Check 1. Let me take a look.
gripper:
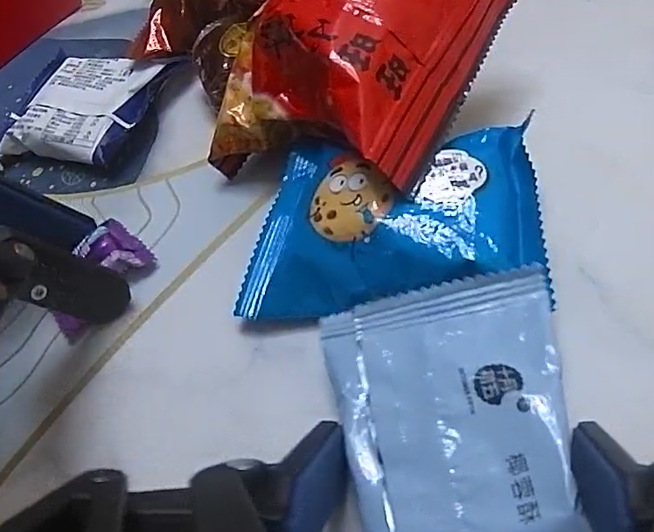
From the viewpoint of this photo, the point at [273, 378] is 184mm away.
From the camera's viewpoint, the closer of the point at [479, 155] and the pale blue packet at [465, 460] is the pale blue packet at [465, 460].
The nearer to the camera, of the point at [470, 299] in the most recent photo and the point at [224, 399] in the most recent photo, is the point at [470, 299] in the most recent photo.
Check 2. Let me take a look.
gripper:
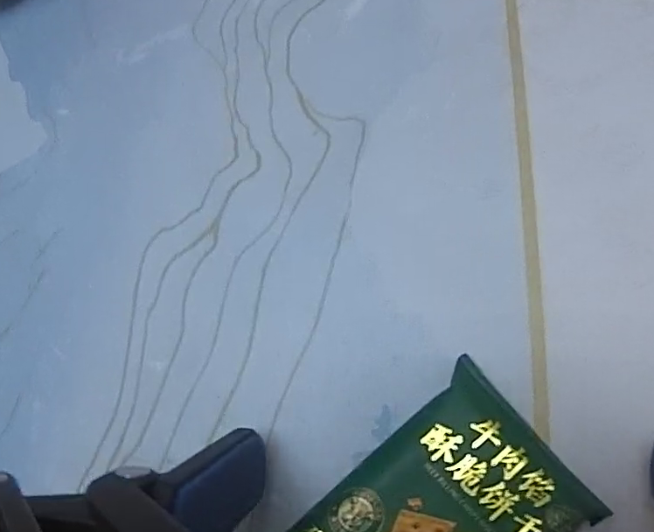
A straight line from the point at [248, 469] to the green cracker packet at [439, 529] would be 44mm long.
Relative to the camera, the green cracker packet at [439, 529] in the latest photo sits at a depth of 135mm.
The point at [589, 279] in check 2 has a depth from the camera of 164mm.
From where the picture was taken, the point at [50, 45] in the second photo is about 239mm away.
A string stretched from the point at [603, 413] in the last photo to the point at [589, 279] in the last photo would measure 37mm.
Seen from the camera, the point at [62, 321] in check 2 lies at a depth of 187mm.
